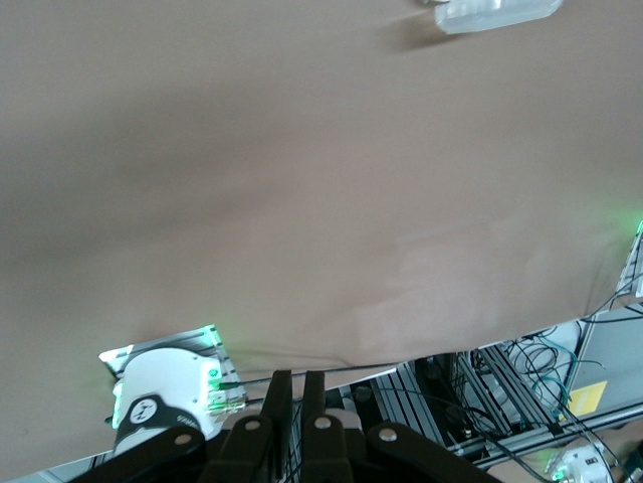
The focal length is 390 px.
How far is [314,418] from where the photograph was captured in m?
0.12

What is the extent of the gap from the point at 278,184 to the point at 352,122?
0.432 feet

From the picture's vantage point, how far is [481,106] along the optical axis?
54.7 cm

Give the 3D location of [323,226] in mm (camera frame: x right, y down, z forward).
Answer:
(-3, -29, 602)

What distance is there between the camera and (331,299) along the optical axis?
0.69m

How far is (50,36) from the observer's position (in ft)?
1.33

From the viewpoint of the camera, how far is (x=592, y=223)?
72.2 cm

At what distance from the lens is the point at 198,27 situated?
426mm

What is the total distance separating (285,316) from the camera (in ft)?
2.26

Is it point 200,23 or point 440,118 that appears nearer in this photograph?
point 200,23

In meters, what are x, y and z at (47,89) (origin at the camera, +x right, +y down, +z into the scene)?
(-0.308, -0.174, 0.428)

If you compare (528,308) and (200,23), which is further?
(528,308)

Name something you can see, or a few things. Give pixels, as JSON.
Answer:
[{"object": "box", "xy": [498, 13]}]

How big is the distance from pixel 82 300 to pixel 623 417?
63.75 inches

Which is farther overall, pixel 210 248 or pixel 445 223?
pixel 445 223

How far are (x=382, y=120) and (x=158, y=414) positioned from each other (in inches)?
21.18

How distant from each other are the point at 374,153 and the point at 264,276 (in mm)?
257

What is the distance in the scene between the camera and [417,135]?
0.55 m
